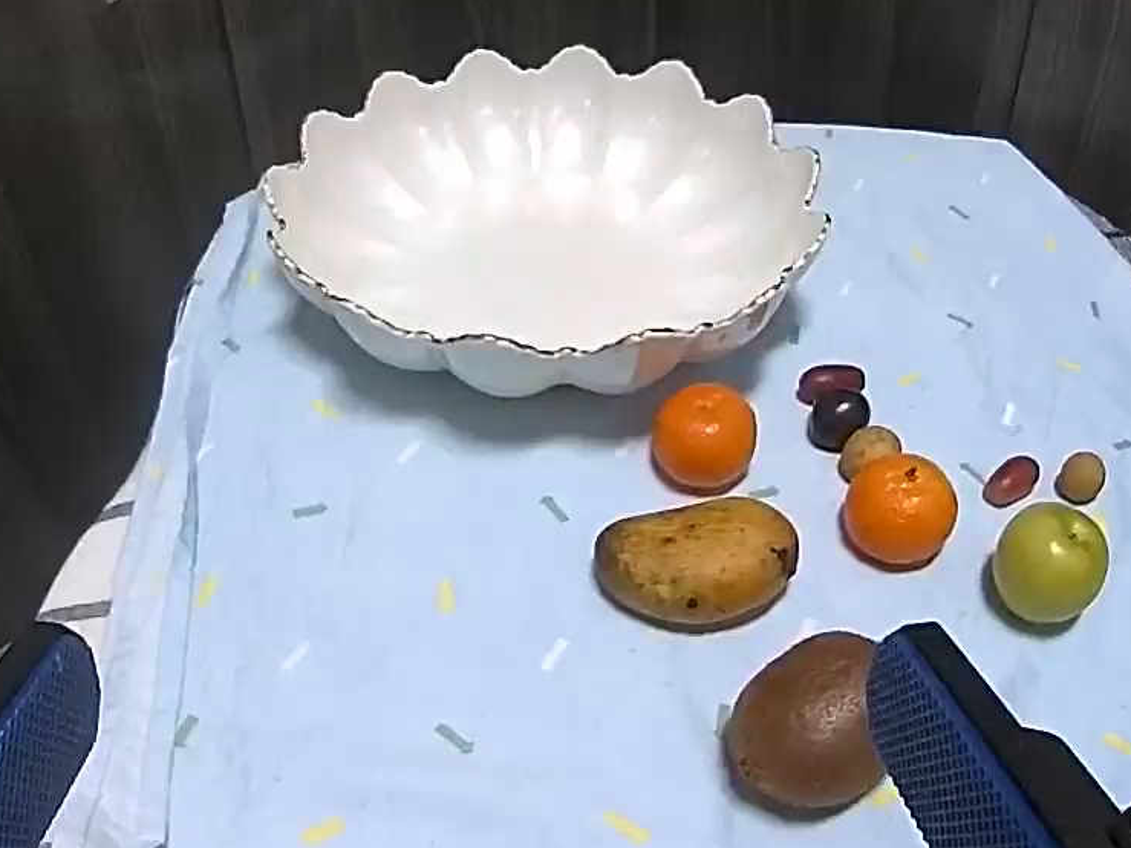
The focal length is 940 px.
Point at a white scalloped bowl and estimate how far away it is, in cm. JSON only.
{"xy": [548, 242], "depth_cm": 52.7}
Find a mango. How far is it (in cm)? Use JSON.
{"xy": [694, 564], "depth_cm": 32.7}
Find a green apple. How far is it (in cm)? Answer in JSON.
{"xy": [1049, 564], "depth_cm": 30.1}
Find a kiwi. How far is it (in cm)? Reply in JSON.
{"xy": [805, 720], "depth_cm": 26.2}
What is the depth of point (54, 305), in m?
0.65
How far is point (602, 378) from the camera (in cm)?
39.0
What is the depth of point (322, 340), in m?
0.47
